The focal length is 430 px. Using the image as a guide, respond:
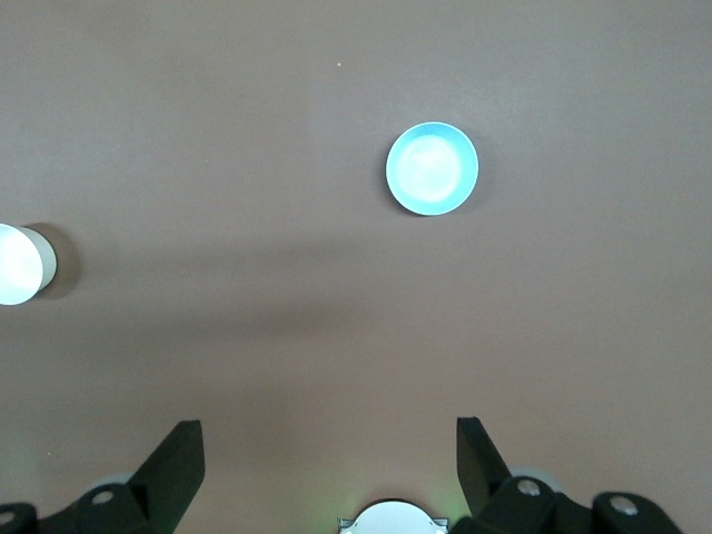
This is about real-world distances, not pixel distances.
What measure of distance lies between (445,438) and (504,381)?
136mm

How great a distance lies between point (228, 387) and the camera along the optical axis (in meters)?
0.70

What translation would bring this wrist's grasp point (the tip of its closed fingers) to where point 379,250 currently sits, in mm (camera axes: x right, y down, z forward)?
(42, -86, 475)

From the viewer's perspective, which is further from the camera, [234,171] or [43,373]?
[43,373]

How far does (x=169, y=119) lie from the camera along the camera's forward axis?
2.005 ft

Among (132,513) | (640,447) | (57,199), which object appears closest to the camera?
(132,513)

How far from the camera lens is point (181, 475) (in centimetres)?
13.1

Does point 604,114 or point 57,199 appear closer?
point 604,114

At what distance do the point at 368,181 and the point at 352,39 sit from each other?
7.52 inches

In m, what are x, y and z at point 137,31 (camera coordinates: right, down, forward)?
(-0.305, -0.327, 0.588)

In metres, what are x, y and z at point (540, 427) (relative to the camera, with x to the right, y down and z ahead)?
(0.292, 0.256, 0.688)

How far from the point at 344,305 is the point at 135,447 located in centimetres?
44.5

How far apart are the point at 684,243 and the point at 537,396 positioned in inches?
12.22

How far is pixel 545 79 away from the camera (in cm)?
57.9

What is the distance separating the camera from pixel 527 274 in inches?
25.05

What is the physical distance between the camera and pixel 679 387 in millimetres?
663

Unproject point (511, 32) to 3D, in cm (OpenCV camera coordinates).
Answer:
(20.3, -31.4, 56.8)

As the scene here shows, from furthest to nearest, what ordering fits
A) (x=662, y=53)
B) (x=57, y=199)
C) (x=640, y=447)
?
(x=640, y=447)
(x=57, y=199)
(x=662, y=53)

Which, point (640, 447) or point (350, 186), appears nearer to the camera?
point (350, 186)

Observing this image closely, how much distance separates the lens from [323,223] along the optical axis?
634mm

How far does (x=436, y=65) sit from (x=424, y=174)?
0.15 metres

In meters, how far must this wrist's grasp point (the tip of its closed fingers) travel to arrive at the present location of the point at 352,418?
0.57

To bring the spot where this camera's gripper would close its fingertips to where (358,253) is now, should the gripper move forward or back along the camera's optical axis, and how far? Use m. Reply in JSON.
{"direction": "forward", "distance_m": 0.477}

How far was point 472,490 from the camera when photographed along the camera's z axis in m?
0.13

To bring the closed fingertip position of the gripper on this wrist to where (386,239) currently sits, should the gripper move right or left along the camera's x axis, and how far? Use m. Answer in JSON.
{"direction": "right", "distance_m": 0.052}

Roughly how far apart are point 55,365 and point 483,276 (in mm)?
705

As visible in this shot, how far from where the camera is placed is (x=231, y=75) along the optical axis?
0.59 meters
